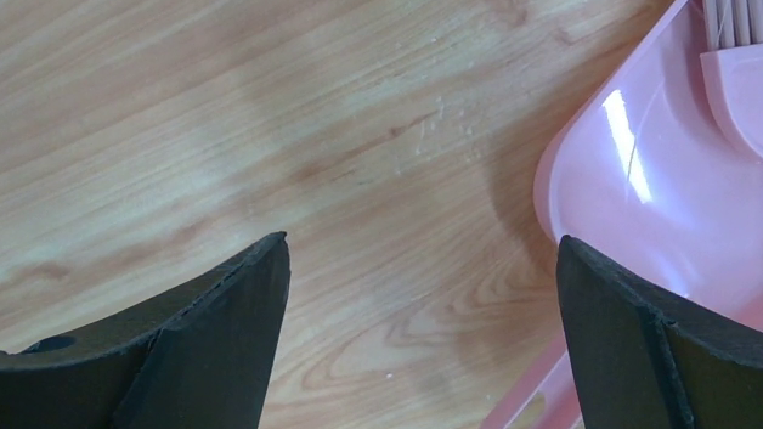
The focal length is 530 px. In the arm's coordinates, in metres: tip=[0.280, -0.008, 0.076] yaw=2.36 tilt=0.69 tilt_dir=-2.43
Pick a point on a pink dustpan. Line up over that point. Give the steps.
Pink dustpan: pixel (688, 208)
Going straight down, the gripper lands at: (411, 194)
Offset right in the picture ~ 0.122 m
Offset up in the picture ~ -0.007 m
Picture right, in the arm's axes = (cos(yaw), sin(yaw)) = (cos(2.36), sin(2.36)) = (-0.710, 0.704)
Picture up, in the arm's axes = (-sin(yaw), cos(yaw)) = (-0.704, -0.710)
Move = offset right * picture right + offset up * picture up = 0.122 * (-0.710, 0.704) + (-0.007) * (-0.704, -0.710) = (-0.082, 0.091) m
Target = tip + move = (0.280, -0.008) + (-0.082, 0.091) = (0.198, 0.083) m
Distance to move = sqrt((-0.082)**2 + 0.091**2) = 0.122 m
Lined up already (within 0.02 m)? 0.122 >= 0.02, so no
